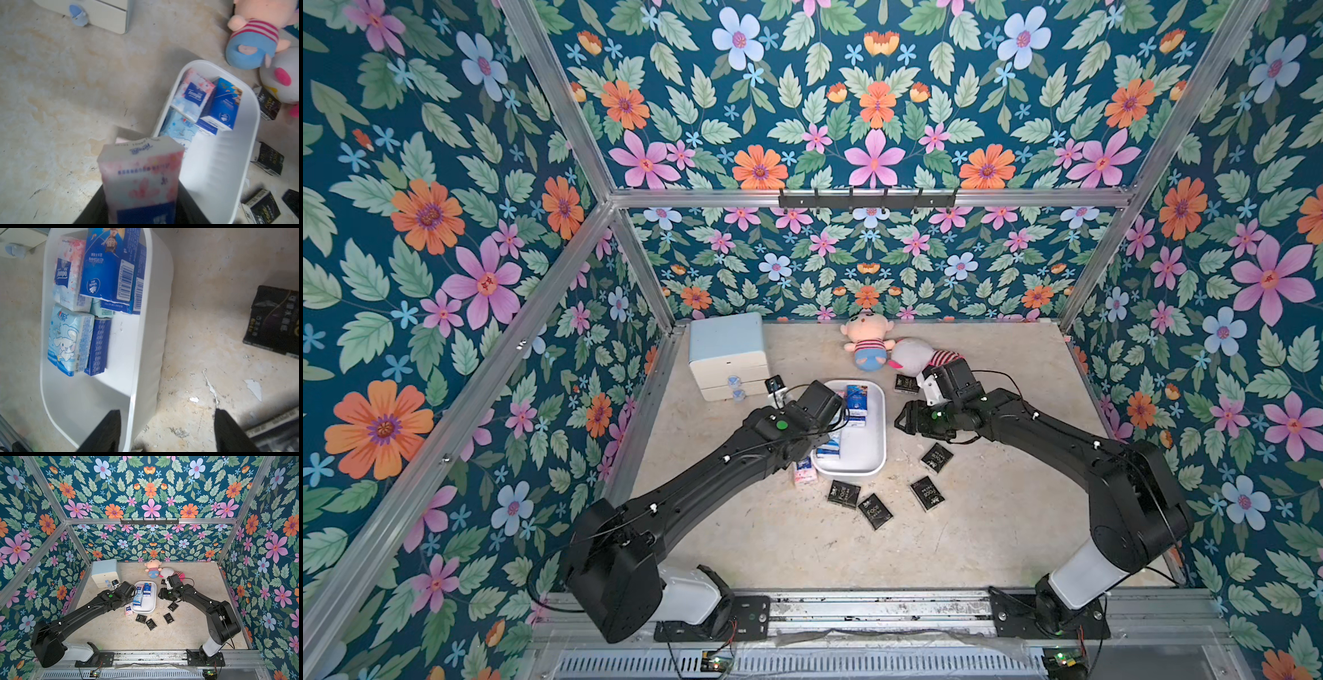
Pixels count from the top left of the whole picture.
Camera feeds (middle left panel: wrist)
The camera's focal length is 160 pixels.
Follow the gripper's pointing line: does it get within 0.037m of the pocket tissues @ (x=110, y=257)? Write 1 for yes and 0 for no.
0
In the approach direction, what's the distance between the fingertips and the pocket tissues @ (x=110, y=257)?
9.6cm.
